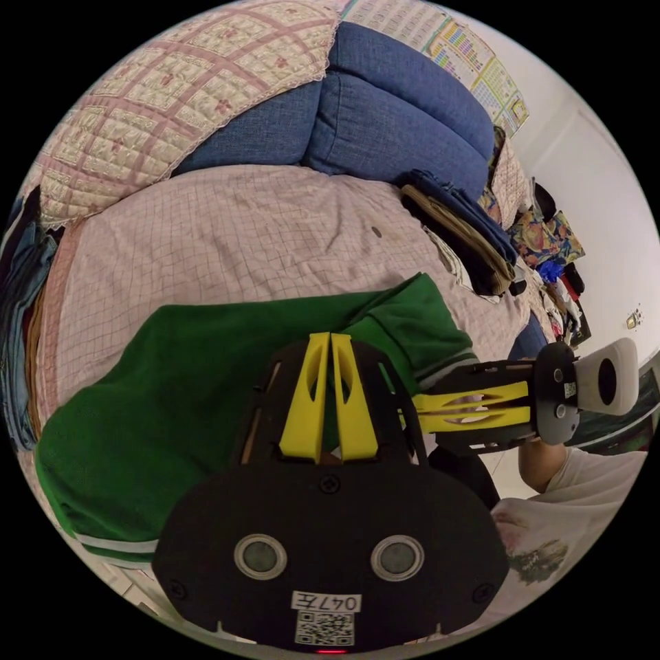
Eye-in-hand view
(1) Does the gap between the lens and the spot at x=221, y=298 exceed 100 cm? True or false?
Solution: false
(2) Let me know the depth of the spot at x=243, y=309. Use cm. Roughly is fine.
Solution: 42
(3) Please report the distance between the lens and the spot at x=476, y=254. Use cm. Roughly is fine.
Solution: 81
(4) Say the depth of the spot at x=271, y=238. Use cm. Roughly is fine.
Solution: 55
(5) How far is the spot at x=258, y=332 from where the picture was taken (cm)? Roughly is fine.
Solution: 41
